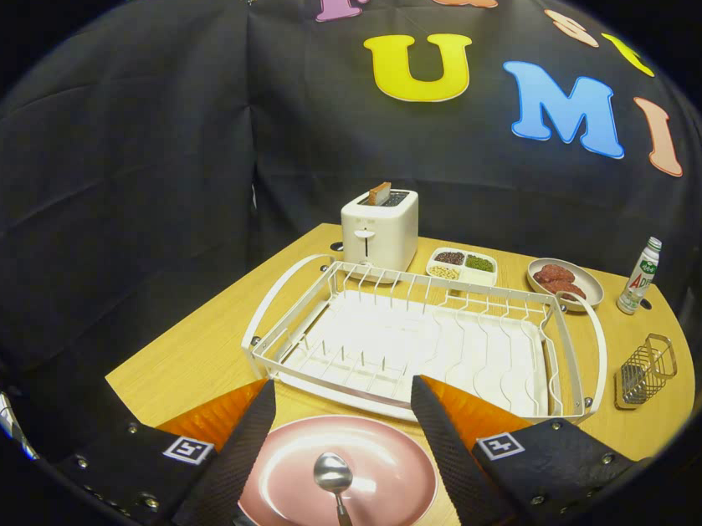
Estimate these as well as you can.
Question: At which pixel can you see the dish rack, and how far away, in inches? Not visible? Then just say 'skip'.
Answer: [422, 340], 14.6 inches

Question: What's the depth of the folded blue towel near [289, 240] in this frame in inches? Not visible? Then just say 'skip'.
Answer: skip

Question: How far off is the plate near [388, 474] from whoever took this picture in inches? Not visible? Then just say 'skip'.
Answer: 7.1 inches

Question: The spot at [417, 301] closer than 11 inches to the lens? Write 1 for yes and 0 for no.
Answer: 0

